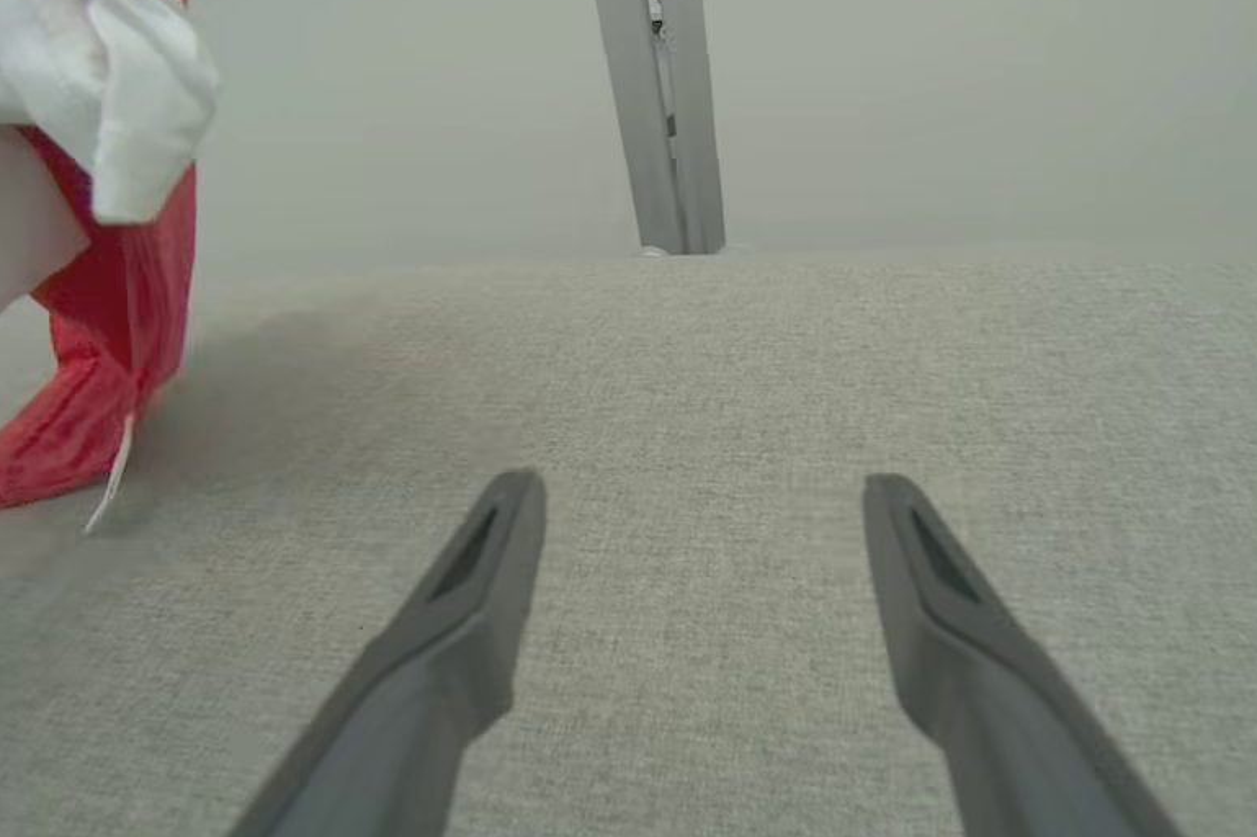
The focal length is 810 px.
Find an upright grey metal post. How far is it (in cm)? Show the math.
Pixel: (651, 59)
Opposite edges: (604, 52), (707, 42)
Span in the image = √((707 - 604)² + (52 - 42)²) = 103 px
True span ≈ 7.8 cm
Depth = focal length × true span / span in the image = 810 × 7.8 / 103 = 61.3 cm
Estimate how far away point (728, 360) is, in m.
0.289
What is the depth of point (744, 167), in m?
0.646
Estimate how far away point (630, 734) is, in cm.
17.6
